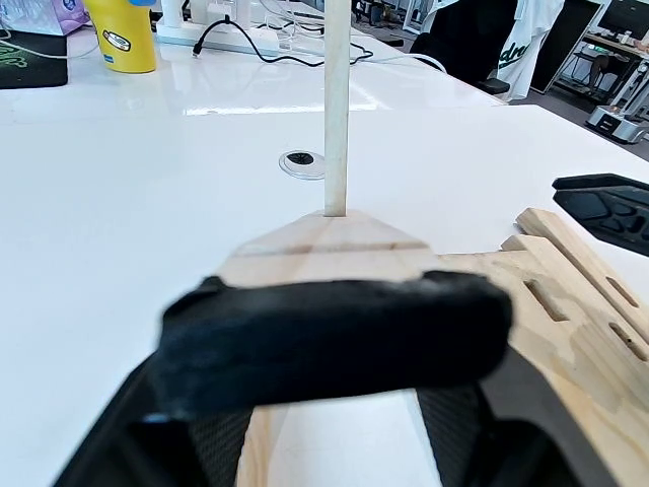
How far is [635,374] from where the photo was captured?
0.19 m

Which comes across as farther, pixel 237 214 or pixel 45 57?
pixel 45 57

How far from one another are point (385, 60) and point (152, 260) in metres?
0.76

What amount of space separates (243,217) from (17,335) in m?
0.16

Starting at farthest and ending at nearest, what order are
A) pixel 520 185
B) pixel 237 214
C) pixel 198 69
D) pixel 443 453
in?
1. pixel 198 69
2. pixel 520 185
3. pixel 237 214
4. pixel 443 453

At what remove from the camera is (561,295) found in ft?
0.73

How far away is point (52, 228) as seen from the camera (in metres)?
0.22

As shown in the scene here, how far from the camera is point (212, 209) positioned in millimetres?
260

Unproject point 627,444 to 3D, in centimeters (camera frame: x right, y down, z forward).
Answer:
(15.5, 9.4, 15.7)

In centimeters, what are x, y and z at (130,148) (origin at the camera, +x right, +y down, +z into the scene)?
(-19.8, -11.5, 30.4)

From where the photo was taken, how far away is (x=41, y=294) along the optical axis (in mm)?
181

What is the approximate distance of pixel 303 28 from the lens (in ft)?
2.69

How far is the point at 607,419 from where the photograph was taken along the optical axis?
0.535 ft

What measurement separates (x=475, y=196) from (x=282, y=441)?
0.32 m

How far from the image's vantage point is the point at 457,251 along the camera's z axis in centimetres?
27.9

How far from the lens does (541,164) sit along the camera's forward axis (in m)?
0.45

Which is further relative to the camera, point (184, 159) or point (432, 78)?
point (432, 78)

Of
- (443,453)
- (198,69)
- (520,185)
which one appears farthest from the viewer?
(198,69)

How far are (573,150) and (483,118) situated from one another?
0.506ft

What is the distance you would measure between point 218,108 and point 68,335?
34.1 cm

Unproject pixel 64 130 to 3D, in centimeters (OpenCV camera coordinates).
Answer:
(-26.9, -13.6, 30.8)

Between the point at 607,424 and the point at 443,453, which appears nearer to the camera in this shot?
the point at 443,453

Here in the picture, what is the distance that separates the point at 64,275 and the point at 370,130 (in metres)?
0.38
